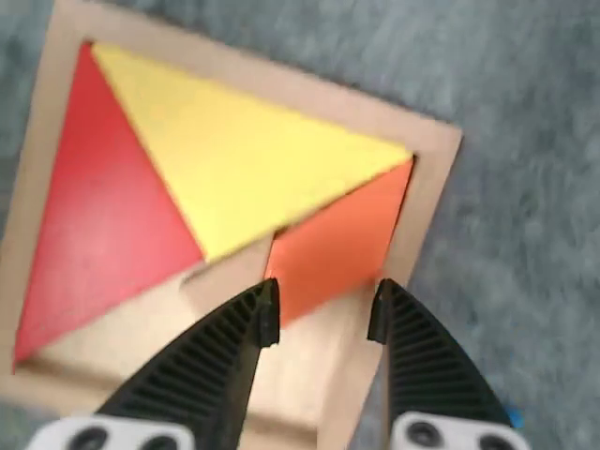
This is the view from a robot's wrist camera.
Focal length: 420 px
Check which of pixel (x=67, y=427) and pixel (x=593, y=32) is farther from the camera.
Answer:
Pixel (x=593, y=32).
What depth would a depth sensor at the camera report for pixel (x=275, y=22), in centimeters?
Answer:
~13.1 cm.
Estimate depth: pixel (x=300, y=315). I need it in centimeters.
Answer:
~14.2 cm.
